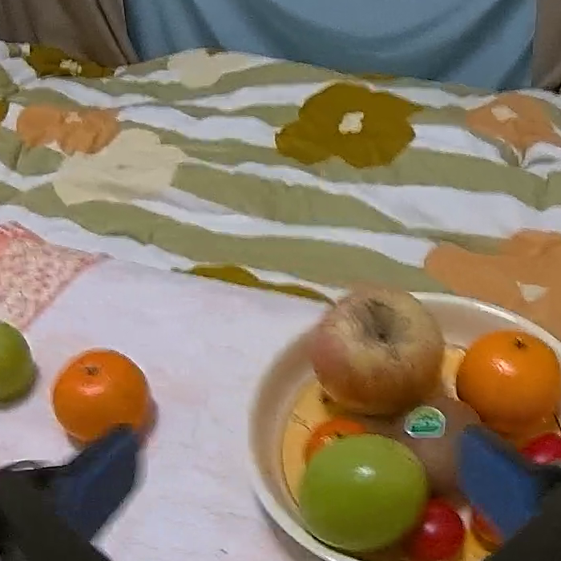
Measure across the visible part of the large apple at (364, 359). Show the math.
True span ≈ 7.1 cm
Edges: (319, 385), (435, 320)
Apparent span = sqrt((435 - 319)^2 + (385 - 320)^2) = 133 px
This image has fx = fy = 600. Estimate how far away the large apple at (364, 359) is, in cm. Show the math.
Depth = focal length * true span / apparent span = 600 * 7.1 / 133 = 32.0 cm
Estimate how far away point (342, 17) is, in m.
1.45
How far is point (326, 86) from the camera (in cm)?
111.7
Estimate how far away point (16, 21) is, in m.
1.55
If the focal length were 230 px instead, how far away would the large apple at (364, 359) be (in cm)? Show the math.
Depth = focal length * true span / apparent span = 230 * 7.1 / 133 = 12.3 cm
